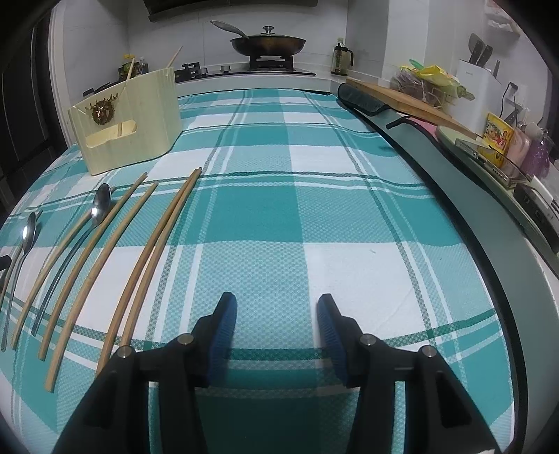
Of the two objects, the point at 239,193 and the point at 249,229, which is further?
the point at 239,193

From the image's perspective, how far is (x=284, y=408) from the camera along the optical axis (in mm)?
83

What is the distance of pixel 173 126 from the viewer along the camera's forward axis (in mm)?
267

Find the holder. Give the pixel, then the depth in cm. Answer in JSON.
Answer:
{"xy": [139, 125], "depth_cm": 20.7}

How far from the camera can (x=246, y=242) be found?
0.502 feet

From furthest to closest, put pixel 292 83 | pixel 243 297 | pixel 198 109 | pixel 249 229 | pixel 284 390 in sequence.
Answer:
1. pixel 292 83
2. pixel 198 109
3. pixel 249 229
4. pixel 243 297
5. pixel 284 390

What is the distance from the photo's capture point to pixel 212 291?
0.13 metres

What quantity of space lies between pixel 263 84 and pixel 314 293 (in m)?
0.67

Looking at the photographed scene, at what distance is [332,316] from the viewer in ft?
0.31

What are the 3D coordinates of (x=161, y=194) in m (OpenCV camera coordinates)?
(-0.117, -0.048, 0.194)

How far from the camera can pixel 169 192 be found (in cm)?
19.5

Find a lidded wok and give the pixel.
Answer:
(267, 43)

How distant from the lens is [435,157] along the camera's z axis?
18.6 centimetres

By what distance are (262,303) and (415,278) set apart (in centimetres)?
11.2

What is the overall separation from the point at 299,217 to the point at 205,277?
0.09 meters

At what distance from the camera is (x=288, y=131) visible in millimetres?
298

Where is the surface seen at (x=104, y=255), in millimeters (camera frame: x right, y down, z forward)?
(-146, 12, 139)

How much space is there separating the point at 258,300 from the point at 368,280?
0.07m

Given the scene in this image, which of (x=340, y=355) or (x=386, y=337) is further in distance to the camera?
(x=386, y=337)
